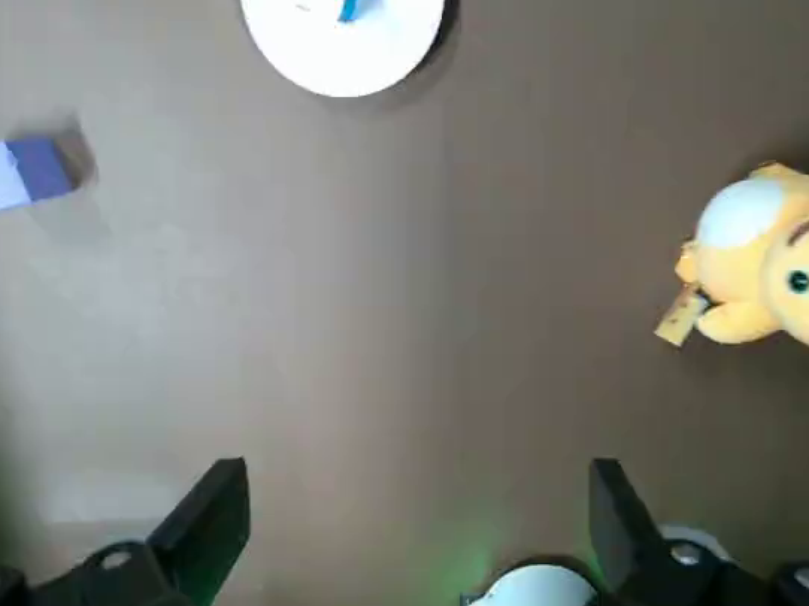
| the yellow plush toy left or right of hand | Right |
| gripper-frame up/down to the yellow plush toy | Up by 29 mm |
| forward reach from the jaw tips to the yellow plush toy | 267 mm |
